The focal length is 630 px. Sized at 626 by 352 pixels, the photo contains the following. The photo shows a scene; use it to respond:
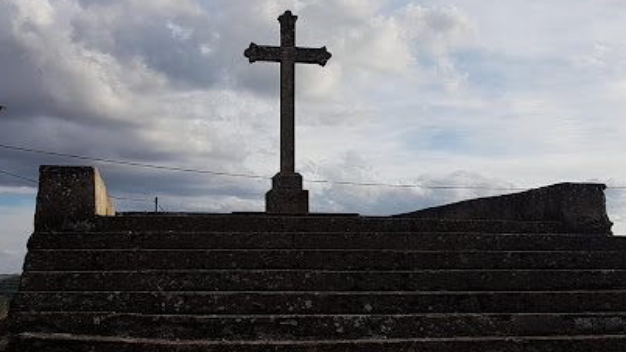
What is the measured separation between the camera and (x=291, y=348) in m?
5.71

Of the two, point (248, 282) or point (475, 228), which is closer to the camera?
point (248, 282)

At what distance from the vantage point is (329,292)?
267 inches

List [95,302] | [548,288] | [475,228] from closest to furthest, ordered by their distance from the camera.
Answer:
[95,302] < [548,288] < [475,228]

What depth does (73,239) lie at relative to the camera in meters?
7.21

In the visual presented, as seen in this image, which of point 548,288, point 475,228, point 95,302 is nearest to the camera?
point 95,302

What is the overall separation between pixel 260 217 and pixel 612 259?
4454 millimetres

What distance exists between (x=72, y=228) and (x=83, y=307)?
167 centimetres

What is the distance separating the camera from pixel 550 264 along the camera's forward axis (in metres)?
7.79

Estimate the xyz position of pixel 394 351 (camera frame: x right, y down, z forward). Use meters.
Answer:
(0.75, 1.61, 5.89)

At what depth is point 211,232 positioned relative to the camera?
303 inches

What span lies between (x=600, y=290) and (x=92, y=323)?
5.59 meters

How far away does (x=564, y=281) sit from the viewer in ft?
24.3

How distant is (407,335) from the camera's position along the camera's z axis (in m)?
6.26

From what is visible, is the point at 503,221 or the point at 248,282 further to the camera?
the point at 503,221

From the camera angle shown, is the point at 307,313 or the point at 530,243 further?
the point at 530,243

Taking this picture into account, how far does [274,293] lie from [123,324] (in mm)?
1487

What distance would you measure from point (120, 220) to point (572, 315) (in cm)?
527

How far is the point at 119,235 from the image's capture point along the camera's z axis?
7.35m

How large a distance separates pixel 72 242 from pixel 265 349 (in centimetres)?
286

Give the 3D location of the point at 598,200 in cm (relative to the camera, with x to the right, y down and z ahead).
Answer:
(402, 34, 891)

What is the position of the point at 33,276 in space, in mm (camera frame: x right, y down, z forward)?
(-2822, 1012, 6433)

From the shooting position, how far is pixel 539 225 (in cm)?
884
